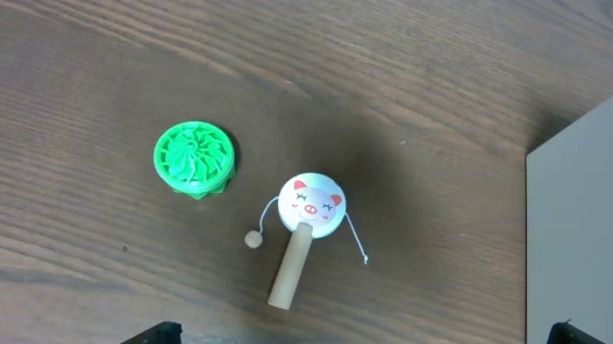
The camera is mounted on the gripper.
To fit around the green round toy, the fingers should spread 5.2 centimeters.
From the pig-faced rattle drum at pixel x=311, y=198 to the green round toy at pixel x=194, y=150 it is 8.5 centimeters.
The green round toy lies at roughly 25.2 centimeters from the camera.
